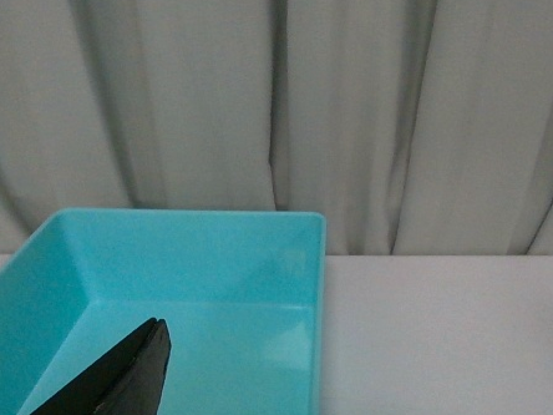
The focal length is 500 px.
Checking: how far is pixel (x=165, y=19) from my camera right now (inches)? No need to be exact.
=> In this image, the depth of pixel (x=165, y=19) is roughly 16 inches.
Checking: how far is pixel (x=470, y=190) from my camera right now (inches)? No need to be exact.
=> In this image, the depth of pixel (x=470, y=190) is roughly 19 inches.
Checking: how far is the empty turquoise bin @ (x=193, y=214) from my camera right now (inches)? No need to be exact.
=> In this image, the depth of the empty turquoise bin @ (x=193, y=214) is roughly 17 inches.
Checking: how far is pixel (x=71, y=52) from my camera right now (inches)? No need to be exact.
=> In this image, the depth of pixel (x=71, y=52) is roughly 17 inches.
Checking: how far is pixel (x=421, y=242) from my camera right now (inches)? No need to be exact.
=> In this image, the depth of pixel (x=421, y=242) is roughly 21 inches.
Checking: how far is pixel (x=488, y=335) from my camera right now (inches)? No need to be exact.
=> In this image, the depth of pixel (x=488, y=335) is roughly 17 inches.
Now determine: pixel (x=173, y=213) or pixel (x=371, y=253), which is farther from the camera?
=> Between pixel (x=173, y=213) and pixel (x=371, y=253), the more distant from the lens is pixel (x=371, y=253).
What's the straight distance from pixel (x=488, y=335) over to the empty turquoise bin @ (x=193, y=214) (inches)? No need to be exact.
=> Taking depth into account, pixel (x=488, y=335) and the empty turquoise bin @ (x=193, y=214) are 11 inches apart.
